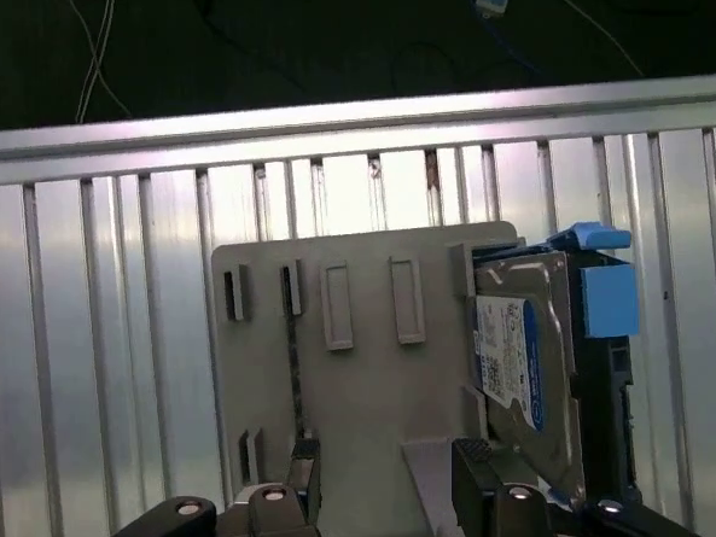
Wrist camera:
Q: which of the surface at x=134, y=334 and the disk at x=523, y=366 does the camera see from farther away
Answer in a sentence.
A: It's the surface at x=134, y=334.
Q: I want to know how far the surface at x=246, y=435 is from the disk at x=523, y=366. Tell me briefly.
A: Just about 7.3 inches.
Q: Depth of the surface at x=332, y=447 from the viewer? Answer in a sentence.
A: That's 12.6 inches.
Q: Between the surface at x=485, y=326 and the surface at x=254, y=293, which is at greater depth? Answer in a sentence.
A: It's the surface at x=254, y=293.
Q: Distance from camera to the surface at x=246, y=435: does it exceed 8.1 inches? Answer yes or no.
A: Yes
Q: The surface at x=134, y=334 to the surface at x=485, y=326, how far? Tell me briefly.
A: Just about 9.2 inches.
